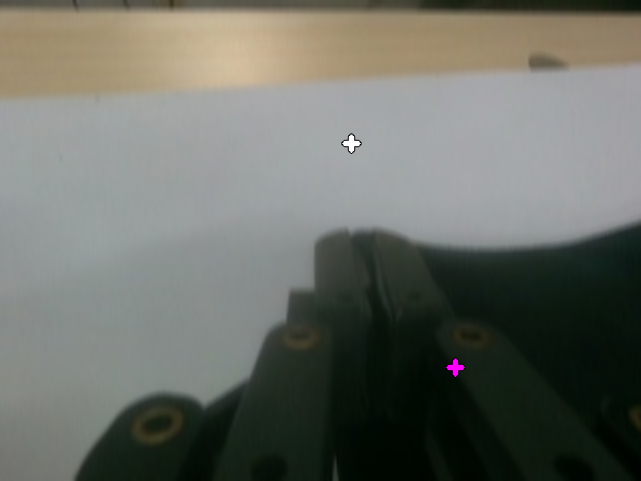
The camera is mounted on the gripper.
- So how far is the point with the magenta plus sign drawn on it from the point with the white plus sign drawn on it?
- 7.0 in.
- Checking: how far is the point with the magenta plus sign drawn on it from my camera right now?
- 2.5 in.
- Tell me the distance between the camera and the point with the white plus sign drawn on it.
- 9.0 in.
